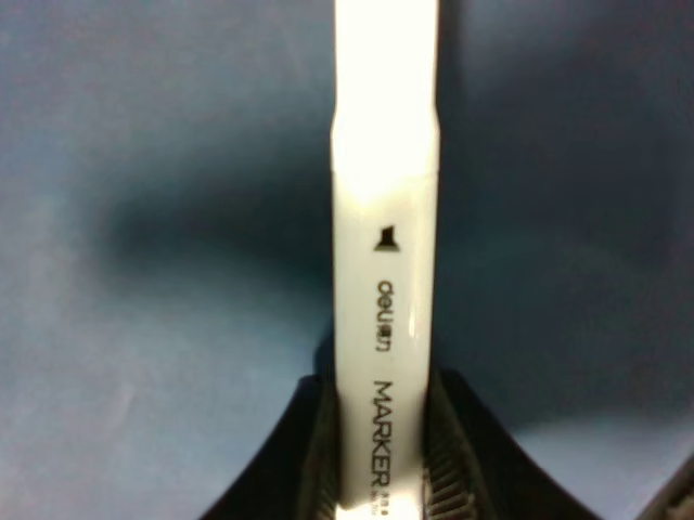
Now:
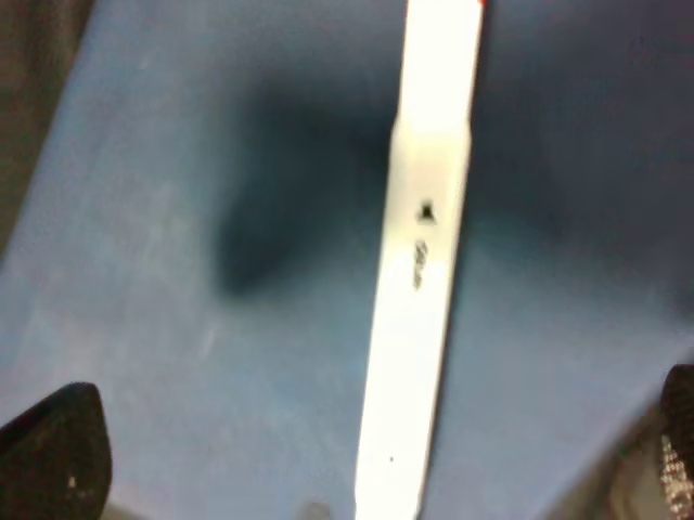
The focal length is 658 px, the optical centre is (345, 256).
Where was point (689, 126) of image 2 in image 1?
out of view
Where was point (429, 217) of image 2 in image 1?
[393, 246]
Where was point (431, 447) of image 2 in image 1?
out of view
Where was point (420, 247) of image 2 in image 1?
[388, 282]
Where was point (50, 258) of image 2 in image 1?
out of view
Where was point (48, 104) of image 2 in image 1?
out of view
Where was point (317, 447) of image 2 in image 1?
out of view
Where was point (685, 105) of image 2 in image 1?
out of view
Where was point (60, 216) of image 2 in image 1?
out of view
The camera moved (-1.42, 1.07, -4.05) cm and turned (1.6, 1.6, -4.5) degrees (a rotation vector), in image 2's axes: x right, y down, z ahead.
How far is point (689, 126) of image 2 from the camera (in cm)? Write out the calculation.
Match in image 1: out of view, so can't triangulate
Depth by eye ≈ 15.3 cm
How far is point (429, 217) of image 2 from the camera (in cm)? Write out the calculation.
Match in image 1: (393, 246)
Lens distortion: small
Without the rotation = (393, 246) rotated by (-1.6, -1.6, 4.5) degrees = (374, 267)
Parallax in x = 374 - 429 = -55 px
Pixels from centre = 374 - 345 = 29 px
Depth = (focal length * move right - pixels from centre * move ahead) / parallax = (658 * (-1.42) - 29 * (-4.05)) / (-55) = (-934.36 - (-117.45)) / (-55) = -816.91 / (-55) = 14.9 cm
